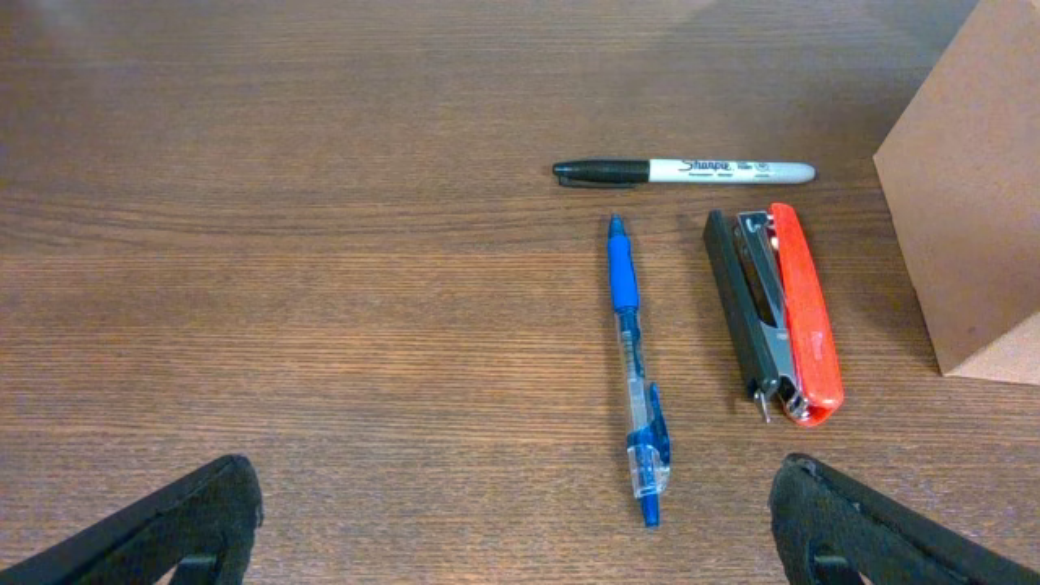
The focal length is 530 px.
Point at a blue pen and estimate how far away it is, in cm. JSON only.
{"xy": [647, 433], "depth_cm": 20.0}
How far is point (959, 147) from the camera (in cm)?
21.6
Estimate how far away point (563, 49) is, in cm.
36.1
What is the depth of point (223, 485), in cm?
8.5
